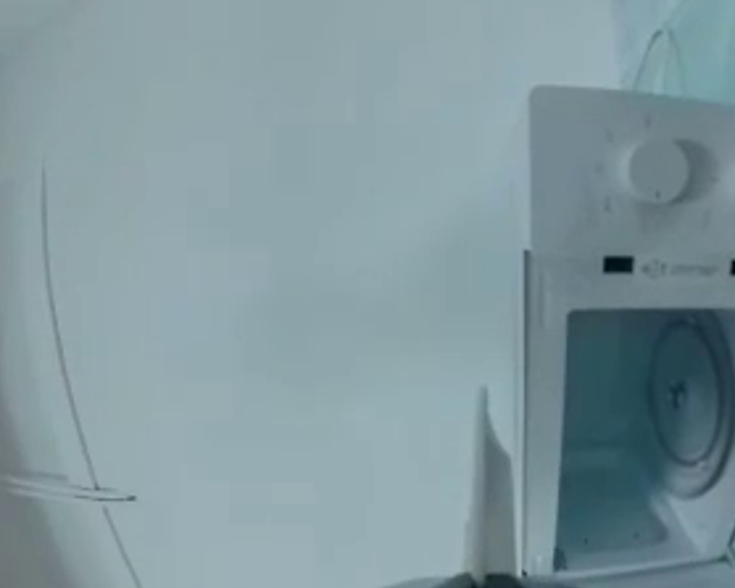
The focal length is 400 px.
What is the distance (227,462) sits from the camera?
879mm

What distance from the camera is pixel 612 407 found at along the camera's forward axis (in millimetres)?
488

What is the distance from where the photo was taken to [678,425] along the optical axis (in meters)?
0.345

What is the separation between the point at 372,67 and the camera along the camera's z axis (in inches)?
29.61

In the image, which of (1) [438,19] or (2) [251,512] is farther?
(2) [251,512]

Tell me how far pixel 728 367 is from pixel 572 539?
0.252m

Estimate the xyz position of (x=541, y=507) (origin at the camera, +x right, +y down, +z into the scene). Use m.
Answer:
(0.142, 0.182, 0.283)

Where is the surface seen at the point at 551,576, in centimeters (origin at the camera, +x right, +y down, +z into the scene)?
(16.8, 27.4, 29.4)

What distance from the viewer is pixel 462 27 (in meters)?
0.702

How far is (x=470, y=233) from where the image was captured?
0.715 m

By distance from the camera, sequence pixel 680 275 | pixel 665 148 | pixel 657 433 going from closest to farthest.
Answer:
1. pixel 665 148
2. pixel 680 275
3. pixel 657 433

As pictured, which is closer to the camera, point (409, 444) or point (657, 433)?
point (657, 433)

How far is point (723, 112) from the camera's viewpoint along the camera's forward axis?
0.170 meters

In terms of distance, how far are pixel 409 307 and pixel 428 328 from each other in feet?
0.172

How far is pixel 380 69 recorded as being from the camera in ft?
2.454

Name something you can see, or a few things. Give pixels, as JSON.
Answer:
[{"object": "plate", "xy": [488, 468]}]

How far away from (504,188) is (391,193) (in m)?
0.207

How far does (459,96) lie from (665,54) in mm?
362
